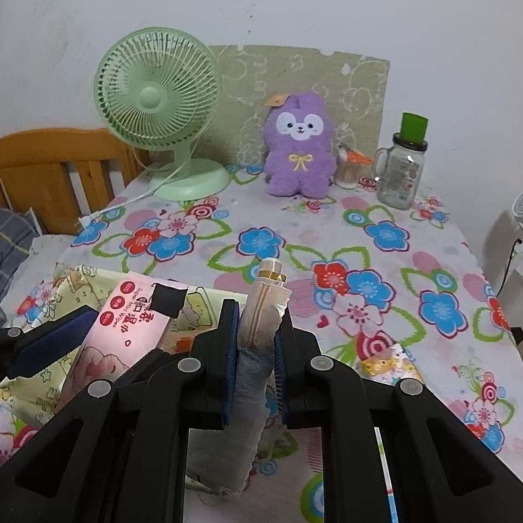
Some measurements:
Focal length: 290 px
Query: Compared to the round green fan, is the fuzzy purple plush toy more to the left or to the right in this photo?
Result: Right
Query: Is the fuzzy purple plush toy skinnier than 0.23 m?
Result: Yes
